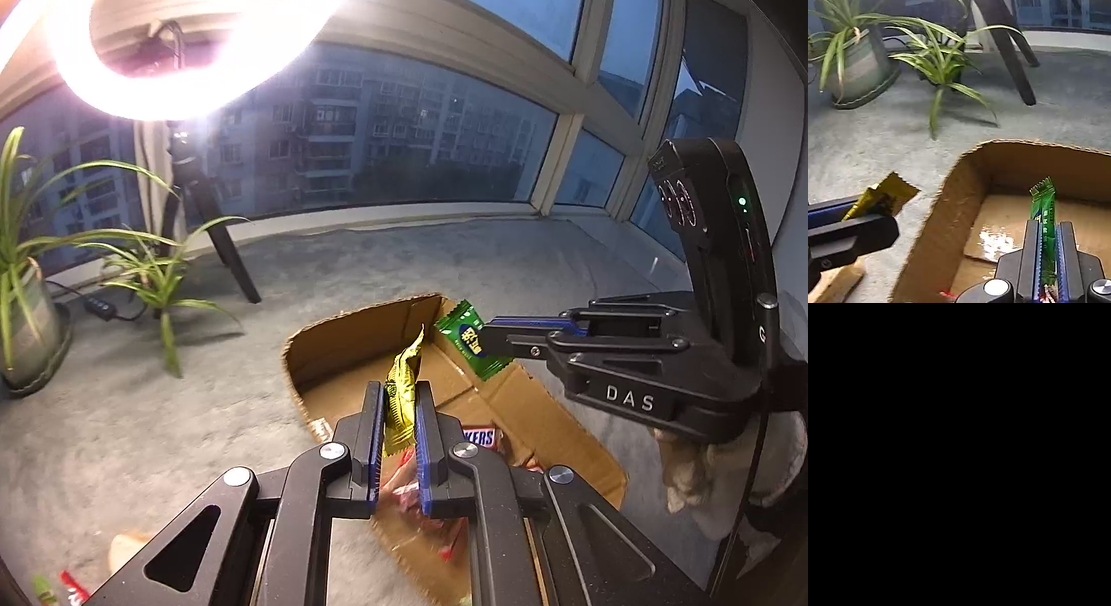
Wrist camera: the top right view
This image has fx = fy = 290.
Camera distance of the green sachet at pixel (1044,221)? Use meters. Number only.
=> 0.12
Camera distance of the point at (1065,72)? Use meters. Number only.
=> 0.40
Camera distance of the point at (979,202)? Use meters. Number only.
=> 0.28
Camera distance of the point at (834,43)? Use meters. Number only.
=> 0.40
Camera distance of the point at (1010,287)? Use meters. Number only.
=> 0.08
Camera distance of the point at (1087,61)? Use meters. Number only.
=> 0.40
